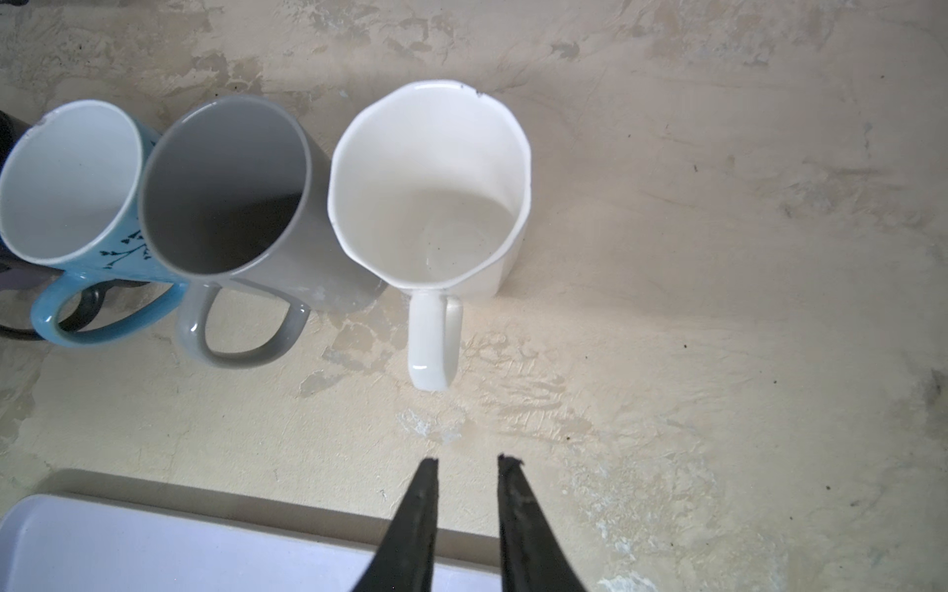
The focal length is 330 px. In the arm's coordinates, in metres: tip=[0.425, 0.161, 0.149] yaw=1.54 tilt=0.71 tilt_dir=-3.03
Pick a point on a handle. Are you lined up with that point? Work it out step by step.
Handle: pixel (436, 311)
Going straight down, the gripper lands at: (489, 421)
Offset right in the picture ≈ -0.015 m
Offset up in the picture ≈ 0.052 m
Picture right, in the arm's axes = (cos(yaw), sin(yaw)) = (cos(1.54), sin(1.54)) = (0.031, 1.000)
Picture up, in the arm's axes = (-sin(yaw), cos(yaw)) = (-1.000, 0.031)
Move = offset right × picture right + offset up × picture up = -0.015 × (0.031, 1.000) + 0.052 × (-1.000, 0.031) = (-0.052, -0.013) m
New position = tip + move = (0.425, 0.161) + (-0.052, -0.013) = (0.373, 0.148) m
Distance to move = √((-0.052)² + (-0.013)²) = 0.054 m
Lined up (within 0.02 m)? 0.054 ≥ 0.02, so no
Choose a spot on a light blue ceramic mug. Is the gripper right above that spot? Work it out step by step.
Light blue ceramic mug: pixel (74, 167)
Going straight down, the gripper lands at: (489, 421)
Offset right in the picture ≈ -0.226 m
Offset up in the picture ≈ 0.137 m
Picture right, in the arm's axes = (cos(yaw), sin(yaw)) = (cos(1.54), sin(1.54)) = (0.031, 1.000)
Picture up, in the arm's axes = (-sin(yaw), cos(yaw)) = (-1.000, 0.031)
Move = offset right × picture right + offset up × picture up = -0.226 × (0.031, 1.000) + 0.137 × (-1.000, 0.031) = (-0.144, -0.222) m
New position = tip + move = (0.425, 0.161) + (-0.144, -0.222) = (0.281, -0.061) m
Distance to move = √((-0.144)² + (-0.222)²) = 0.265 m
Lined up (within 0.02 m)? 0.265 ≥ 0.02, so no
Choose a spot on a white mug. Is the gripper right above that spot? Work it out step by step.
White mug: pixel (396, 157)
Going straight down, the gripper lands at: (489, 421)
Offset right in the picture ≈ -0.038 m
Offset up in the picture ≈ 0.126 m
Picture right, in the arm's axes = (cos(yaw), sin(yaw)) = (cos(1.54), sin(1.54)) = (0.031, 1.000)
Picture up, in the arm's axes = (-sin(yaw), cos(yaw)) = (-1.000, 0.031)
Move = offset right × picture right + offset up × picture up = -0.038 × (0.031, 1.000) + 0.126 × (-1.000, 0.031) = (-0.127, -0.034) m
New position = tip + move = (0.425, 0.161) + (-0.127, -0.034) = (0.298, 0.127) m
Distance to move = √((-0.127)² + (-0.034)²) = 0.131 m
Lined up (within 0.02 m)? 0.131 ≥ 0.02, so no
